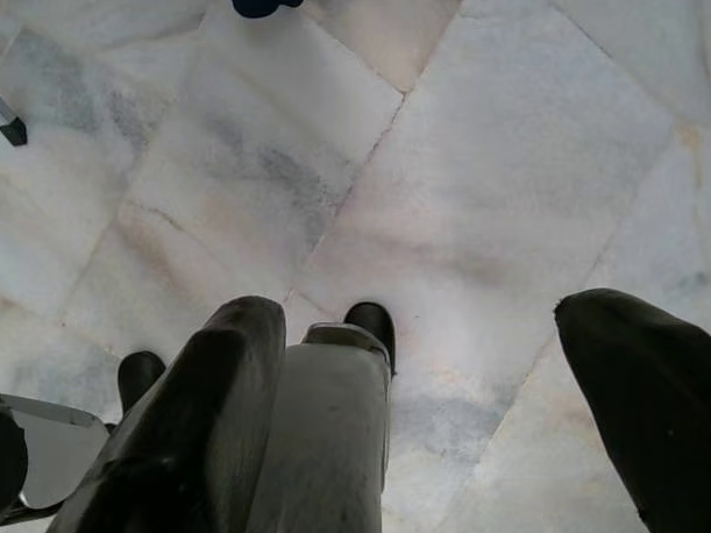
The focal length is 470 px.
Query: What is the depth value of point x=165, y=282 in inches? Digits only.
Result: 25.9
Query: What's the distance to point x=562, y=279 from the camera position in inches? Digits only.
Result: 24.6
Query: Estimate the distance between the camera and point x=520, y=378. Answer in inches. Digits only.
Result: 24.6
Query: From the camera, how far is point x=457, y=398 in inches? Digits only.
Result: 24.8
Query: Point x=114, y=414 — depth in inches? Digits only.
Result: 25.8
Query: What's the camera's distance to point x=142, y=237 in inches? Digits only.
Result: 26.1
